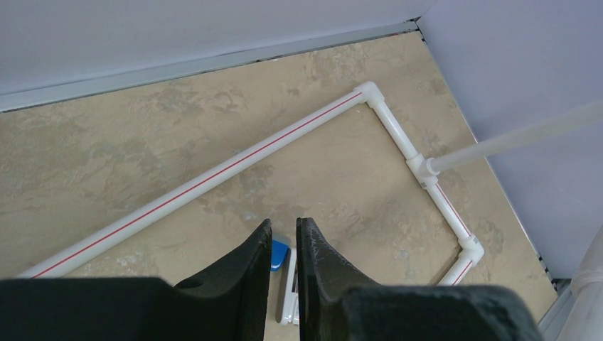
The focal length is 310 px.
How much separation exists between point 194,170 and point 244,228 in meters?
0.110

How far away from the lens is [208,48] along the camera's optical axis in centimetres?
49.1

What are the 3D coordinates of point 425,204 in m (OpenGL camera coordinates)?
(0.235, -0.060, -0.600)

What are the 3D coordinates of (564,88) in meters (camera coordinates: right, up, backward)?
(0.509, 0.168, -0.595)

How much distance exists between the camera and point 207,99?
0.477m

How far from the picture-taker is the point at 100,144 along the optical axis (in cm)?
40.0

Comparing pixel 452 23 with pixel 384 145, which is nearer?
pixel 384 145

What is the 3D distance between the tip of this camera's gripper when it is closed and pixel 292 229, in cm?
33.4

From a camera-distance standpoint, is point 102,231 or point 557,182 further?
point 557,182

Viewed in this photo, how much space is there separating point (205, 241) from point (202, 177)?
87 millimetres

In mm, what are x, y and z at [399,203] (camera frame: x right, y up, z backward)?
(175, -56, -574)

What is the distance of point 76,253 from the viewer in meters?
0.345

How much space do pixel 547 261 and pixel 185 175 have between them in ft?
2.734

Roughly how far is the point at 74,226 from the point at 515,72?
83.7 cm

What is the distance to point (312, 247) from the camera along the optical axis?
0.106 m

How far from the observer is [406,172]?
60.1 cm

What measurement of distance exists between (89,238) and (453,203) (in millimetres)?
625

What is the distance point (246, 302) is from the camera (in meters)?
0.069

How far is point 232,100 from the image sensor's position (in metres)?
0.493

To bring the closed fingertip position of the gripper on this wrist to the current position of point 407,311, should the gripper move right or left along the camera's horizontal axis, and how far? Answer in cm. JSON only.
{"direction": "right", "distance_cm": 1.9}

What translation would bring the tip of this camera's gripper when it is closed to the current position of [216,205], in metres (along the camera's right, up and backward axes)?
(-0.121, -0.021, -0.291)

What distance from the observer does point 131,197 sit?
0.399 metres

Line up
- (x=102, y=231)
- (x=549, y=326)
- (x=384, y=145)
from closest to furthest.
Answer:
(x=102, y=231) < (x=384, y=145) < (x=549, y=326)

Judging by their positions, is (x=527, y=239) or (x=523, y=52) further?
(x=527, y=239)

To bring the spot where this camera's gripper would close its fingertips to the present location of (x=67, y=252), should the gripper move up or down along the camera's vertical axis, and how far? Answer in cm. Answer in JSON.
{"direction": "down", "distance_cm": 6.4}

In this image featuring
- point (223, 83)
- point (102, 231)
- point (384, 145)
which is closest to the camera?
point (102, 231)

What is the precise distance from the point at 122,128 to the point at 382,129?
44.7cm
